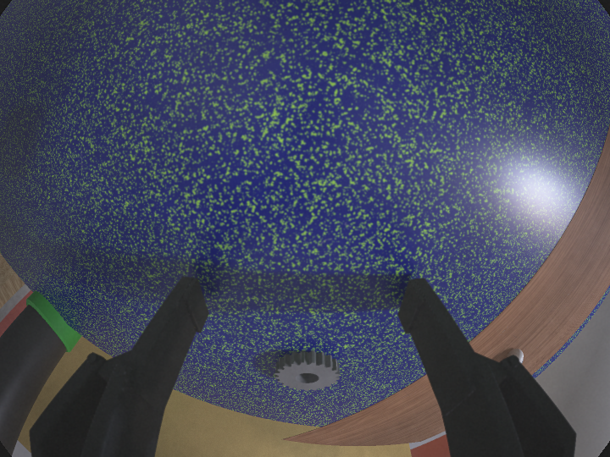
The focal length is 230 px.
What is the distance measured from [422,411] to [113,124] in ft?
1.26

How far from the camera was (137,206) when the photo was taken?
3.49 inches

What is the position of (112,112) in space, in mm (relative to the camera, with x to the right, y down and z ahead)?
(-86, -52, 69)

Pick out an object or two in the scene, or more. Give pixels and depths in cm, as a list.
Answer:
- bulb [517, 353]: 13.6 cm
- gear [307, 365]: 12.1 cm

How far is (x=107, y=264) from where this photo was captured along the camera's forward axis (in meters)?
0.10

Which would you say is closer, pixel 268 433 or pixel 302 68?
pixel 302 68

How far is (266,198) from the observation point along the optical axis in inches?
3.42

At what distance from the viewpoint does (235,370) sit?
0.14 meters

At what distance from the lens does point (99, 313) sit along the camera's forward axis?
12.9 centimetres

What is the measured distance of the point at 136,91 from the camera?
0.07 metres

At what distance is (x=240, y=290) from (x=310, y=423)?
21.7cm

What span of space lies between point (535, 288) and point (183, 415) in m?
0.62

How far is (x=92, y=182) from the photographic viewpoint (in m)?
0.08

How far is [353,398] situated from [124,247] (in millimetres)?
209

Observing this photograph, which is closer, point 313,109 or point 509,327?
point 313,109

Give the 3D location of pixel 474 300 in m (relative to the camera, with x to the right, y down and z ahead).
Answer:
(0.105, 0.045, 0.112)

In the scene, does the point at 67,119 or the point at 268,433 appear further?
the point at 268,433

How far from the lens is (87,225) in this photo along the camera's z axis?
0.307ft
